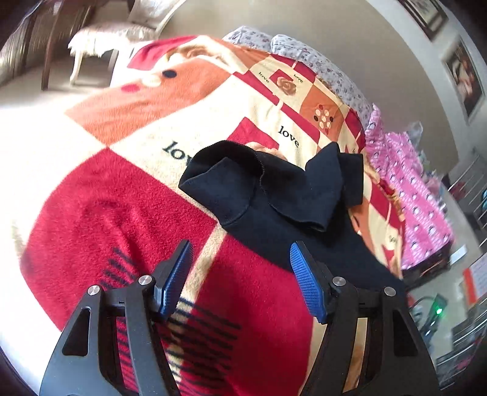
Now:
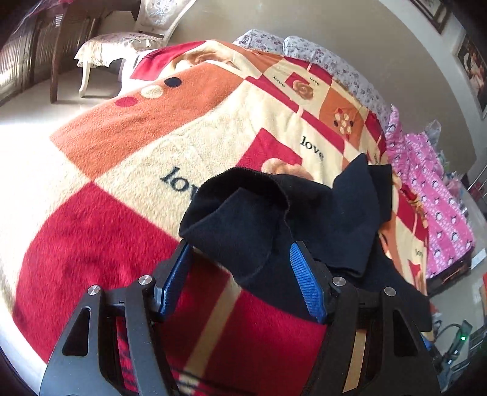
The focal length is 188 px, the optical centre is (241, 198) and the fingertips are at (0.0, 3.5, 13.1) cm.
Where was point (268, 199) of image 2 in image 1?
[248, 169]
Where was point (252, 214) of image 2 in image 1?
[235, 177]
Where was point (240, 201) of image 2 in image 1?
[225, 167]
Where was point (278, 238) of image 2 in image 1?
[255, 199]
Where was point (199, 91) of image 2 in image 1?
[191, 82]
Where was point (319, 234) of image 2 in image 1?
[290, 200]
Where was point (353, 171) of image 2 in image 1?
[323, 156]
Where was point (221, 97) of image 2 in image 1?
[211, 88]
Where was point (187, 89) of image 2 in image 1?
[181, 80]
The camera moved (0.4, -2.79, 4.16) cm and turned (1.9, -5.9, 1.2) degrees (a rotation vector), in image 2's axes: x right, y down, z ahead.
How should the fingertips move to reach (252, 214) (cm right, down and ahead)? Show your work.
In image 1: (235, 177)
Lens distortion: small
With the camera's turn undone = (235, 177) rotated by (-1.9, 5.9, -1.2) degrees = (254, 183)
Disparity in y = 183 - 214 = -31 px
Pixels from centre = 183 - 198 = -15 px
Depth = (focal length * move down - pixels from centre * move ahead) / disparity = (188 * (-2.79) - (-15) * 4.16) / (-31) = (-524.52 - (-62.4)) / (-31) = -462.12 / (-31) = 14.9 cm
Right of the camera = (x - centre x) * depth / focal length = (252 - 241) * 14.9 / 188 = 0.9 cm
Down from the camera = (y - centre y) * depth / focal length = (214 - 198) * 14.9 / 188 = 1.3 cm
From the fingertips = (right, down, depth) - fingertips = (0.9, 1.3, 14.9) - (0.0, 3.5, 13.1) = (0.9, -2.2, 1.8) cm
Between the fingers? no
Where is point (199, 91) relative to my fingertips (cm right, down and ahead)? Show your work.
In image 1: (191, 82)
Lens distortion: too large to triangulate
Depth by eye ~ 27.0 cm
Right of the camera ~ -7.0 cm
Down from the camera ~ -17.9 cm
From the fingertips = (right, down, depth) - fingertips = (-7.0, -17.9, 27.0) - (0.0, 3.5, 13.1) = (-7.0, -21.4, 13.9) cm
Between the fingers? no
